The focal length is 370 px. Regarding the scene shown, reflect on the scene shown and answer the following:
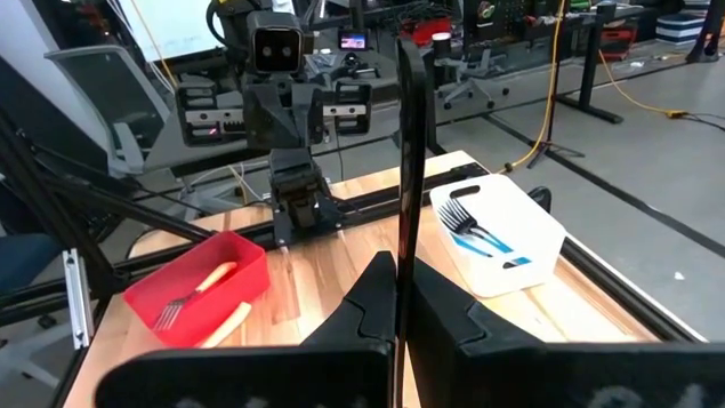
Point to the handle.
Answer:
[405, 148]

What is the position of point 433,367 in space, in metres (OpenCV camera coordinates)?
(0.014, 0.032, 0.072)

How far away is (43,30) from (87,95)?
138.0 centimetres

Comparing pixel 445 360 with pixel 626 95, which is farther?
pixel 626 95

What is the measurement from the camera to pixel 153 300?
565 mm

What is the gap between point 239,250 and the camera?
0.630 metres

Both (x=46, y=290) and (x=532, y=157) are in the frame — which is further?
(x=532, y=157)

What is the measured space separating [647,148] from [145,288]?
2.979 m

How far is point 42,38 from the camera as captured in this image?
2.676 m

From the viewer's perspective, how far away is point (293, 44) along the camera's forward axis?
0.354 meters

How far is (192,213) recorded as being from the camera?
7.739 ft

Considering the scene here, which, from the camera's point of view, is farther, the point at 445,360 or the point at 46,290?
the point at 46,290

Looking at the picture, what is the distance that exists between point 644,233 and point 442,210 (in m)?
1.696

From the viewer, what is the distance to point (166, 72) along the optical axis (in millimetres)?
2865

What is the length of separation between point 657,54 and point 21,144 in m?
5.237

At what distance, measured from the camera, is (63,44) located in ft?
9.459

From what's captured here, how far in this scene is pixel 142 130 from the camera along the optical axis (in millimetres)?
2040

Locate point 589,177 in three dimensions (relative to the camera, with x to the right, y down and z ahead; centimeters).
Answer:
(140.8, -16.3, 224.5)
